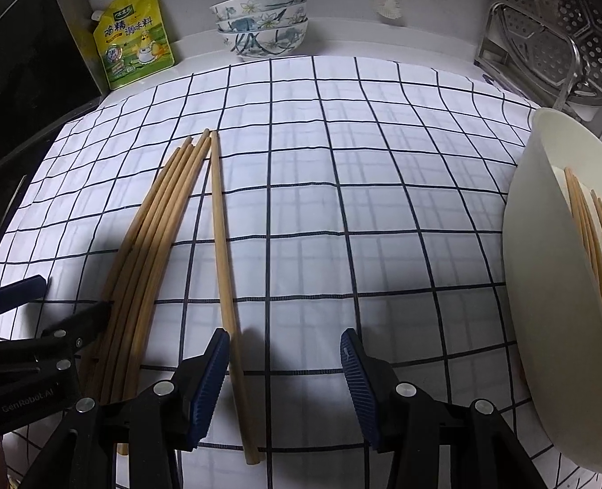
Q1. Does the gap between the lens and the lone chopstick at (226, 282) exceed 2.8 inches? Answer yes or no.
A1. yes

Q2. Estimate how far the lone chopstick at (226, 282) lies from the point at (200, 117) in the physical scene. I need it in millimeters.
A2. 181 millimeters

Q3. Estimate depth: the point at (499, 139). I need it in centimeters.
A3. 22.1 centimeters

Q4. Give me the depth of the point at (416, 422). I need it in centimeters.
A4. 5.8 centimeters

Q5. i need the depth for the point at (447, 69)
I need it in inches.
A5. 12.7 inches

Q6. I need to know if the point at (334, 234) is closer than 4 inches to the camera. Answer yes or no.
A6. no

